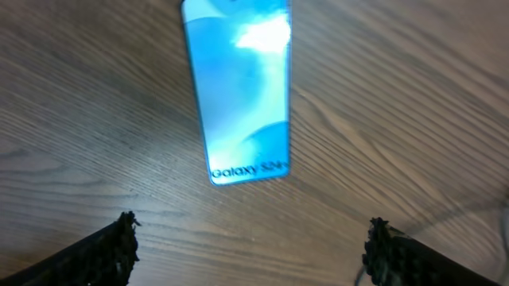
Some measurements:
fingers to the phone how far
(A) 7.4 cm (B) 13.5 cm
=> (B) 13.5 cm
